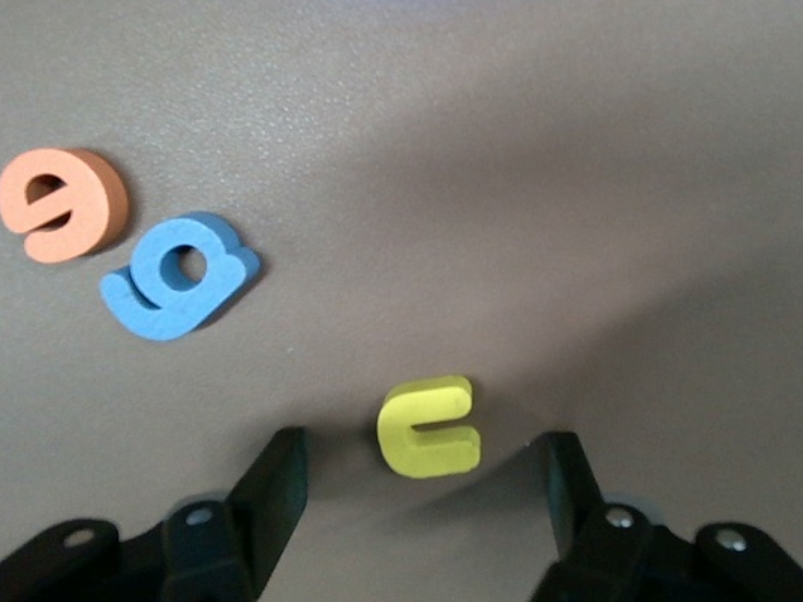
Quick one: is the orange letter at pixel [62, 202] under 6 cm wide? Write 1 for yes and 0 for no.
1
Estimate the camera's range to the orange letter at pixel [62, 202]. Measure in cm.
around 13.3 cm
